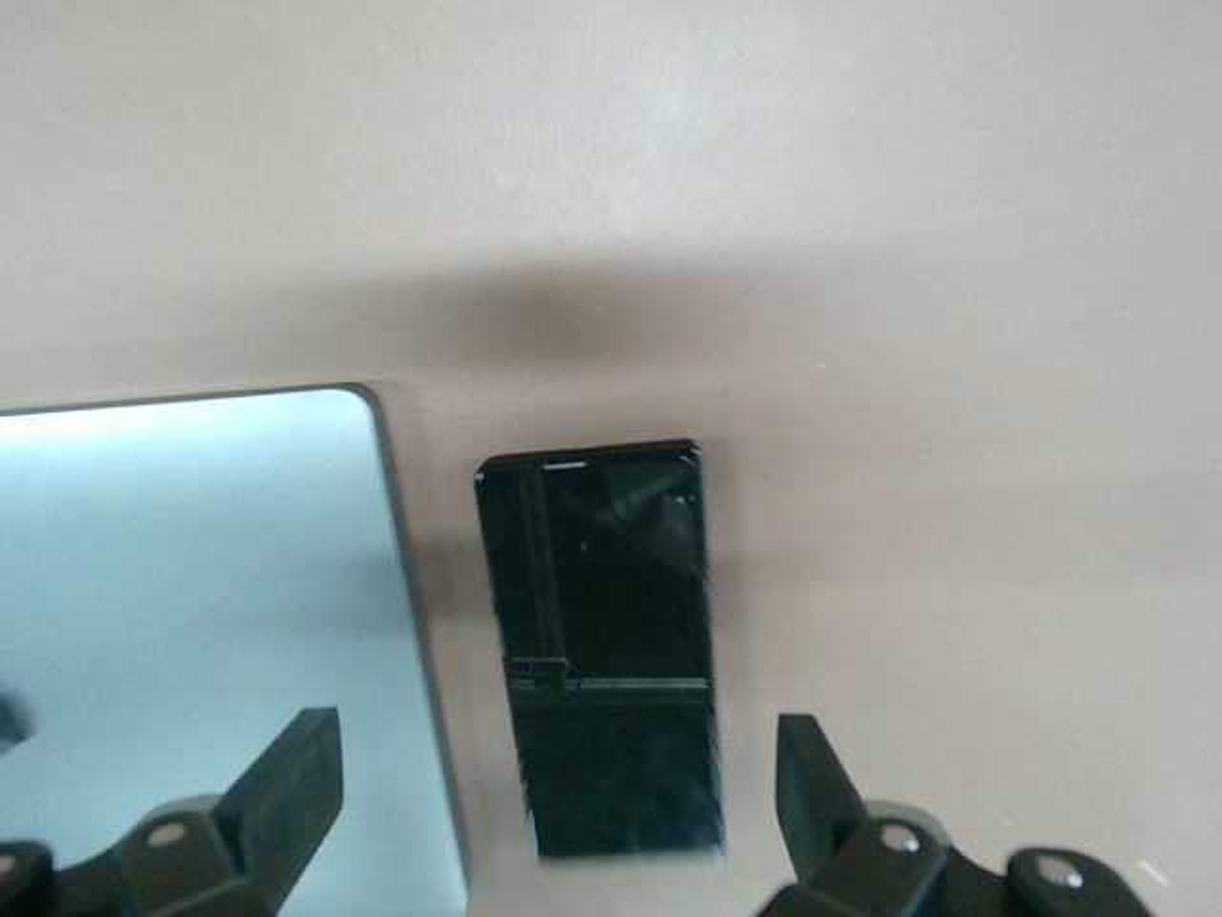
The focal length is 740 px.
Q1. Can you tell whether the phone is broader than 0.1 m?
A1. No

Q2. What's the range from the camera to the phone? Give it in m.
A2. 0.237 m

